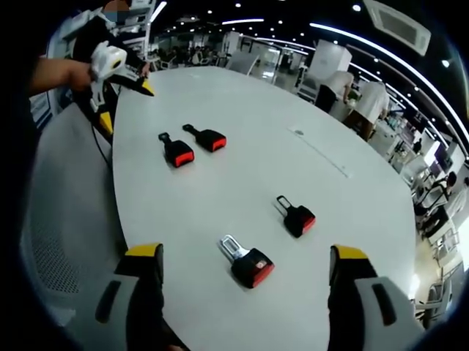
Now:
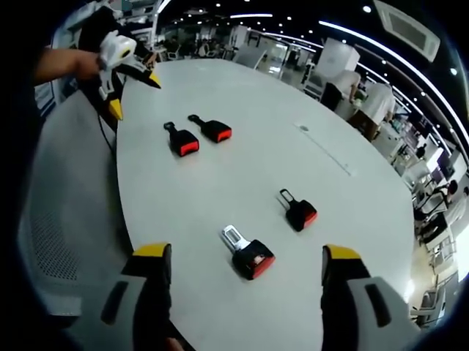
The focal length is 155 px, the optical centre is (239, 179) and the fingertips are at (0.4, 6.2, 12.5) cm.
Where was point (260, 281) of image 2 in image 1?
[260, 289]
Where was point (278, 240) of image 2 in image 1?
[276, 247]
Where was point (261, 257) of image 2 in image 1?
[260, 266]
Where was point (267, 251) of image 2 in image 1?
[266, 259]
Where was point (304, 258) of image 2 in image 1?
[304, 264]
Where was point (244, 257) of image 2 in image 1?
[243, 266]
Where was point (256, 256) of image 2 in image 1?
[255, 264]
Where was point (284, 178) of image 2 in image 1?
[281, 184]
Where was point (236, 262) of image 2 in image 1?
[235, 271]
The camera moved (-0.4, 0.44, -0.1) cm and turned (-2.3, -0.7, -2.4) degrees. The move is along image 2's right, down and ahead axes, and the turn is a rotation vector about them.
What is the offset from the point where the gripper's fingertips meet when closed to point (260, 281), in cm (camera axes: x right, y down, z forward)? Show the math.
Same point in image 1: (260, 289)
Lens distortion: too large to triangulate
Depth ≈ 19.0 cm
Right of the camera ≈ 3.1 cm
Down from the camera ≈ 15.0 cm
From the fingertips = (right, down, depth) − fingertips = (3.1, 15.0, 19.0) − (0.4, 6.2, 12.5) = (2.7, 8.8, 6.5) cm
Would the fingertips close on that exact spot? no
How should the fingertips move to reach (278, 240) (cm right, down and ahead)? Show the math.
Same point in image 1: (276, 247)
Lens distortion: small
Without the rotation = (276, 247) rotated by (2.3, 0.7, 2.4) degrees = (275, 241)
Disparity in x = 275 − 278 = -3 px, too small to triangulate
Depth ≈ 23.9 cm
Right of the camera ≈ 6.4 cm
Down from the camera ≈ 10.1 cm
From the fingertips = (right, down, depth) − fingertips = (6.4, 10.1, 23.9) − (0.4, 6.2, 12.5) = (6.0, 3.9, 11.4) cm
Would the fingertips close on that exact spot? no
